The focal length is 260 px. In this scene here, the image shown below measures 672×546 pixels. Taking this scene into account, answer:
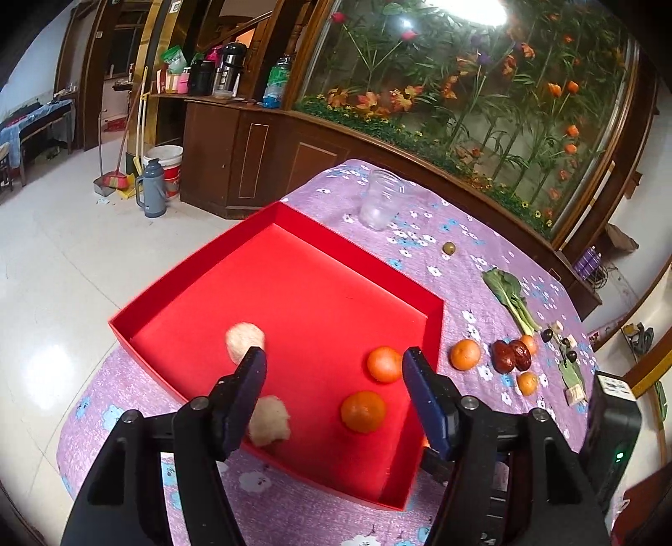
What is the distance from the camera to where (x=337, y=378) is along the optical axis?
0.21 metres

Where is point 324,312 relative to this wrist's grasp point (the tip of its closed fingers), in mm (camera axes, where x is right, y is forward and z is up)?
(-11, 120, 6)

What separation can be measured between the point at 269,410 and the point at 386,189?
0.34 meters

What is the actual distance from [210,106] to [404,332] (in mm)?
1507

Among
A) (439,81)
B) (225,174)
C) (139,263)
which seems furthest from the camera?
(225,174)

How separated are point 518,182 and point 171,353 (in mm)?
1667

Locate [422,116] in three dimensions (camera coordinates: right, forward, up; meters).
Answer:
(0.451, 1.079, 0.865)

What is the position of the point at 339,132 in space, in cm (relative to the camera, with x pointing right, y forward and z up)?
(2.5, 118.2, 78.3)

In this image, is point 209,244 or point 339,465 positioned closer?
point 339,465

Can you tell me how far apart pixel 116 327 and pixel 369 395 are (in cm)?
19.1

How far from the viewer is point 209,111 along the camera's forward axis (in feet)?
3.55

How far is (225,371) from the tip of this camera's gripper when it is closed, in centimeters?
9.9

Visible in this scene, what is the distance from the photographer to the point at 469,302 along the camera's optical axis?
0.36 metres

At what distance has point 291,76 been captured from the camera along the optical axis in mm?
1028

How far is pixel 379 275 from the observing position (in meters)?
0.30

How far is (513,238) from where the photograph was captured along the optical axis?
1.24 meters

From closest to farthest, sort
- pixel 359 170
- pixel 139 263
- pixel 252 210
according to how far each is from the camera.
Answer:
1. pixel 359 170
2. pixel 139 263
3. pixel 252 210

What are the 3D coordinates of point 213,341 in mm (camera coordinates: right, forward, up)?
(-97, 187, -46)

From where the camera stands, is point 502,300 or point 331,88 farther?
point 331,88

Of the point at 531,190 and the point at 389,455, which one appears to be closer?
the point at 389,455

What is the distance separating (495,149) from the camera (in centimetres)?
107.8

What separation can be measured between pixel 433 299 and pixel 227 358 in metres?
0.23

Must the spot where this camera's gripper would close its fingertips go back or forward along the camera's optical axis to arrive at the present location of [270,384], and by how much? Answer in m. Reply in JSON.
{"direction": "forward", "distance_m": 0.052}

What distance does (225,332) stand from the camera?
0.20m

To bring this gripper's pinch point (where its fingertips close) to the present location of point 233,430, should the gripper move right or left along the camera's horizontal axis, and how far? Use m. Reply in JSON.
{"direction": "left", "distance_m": 0.034}

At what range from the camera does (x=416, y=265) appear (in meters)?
0.38

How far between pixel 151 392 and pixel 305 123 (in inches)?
55.24
